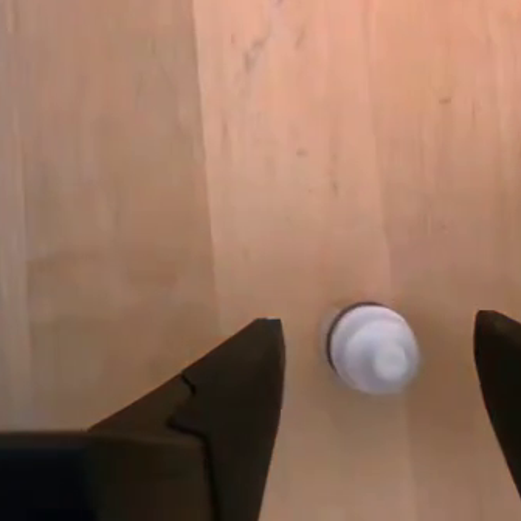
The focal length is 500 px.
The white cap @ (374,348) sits 1.0 cm from the gripper's fingertips.
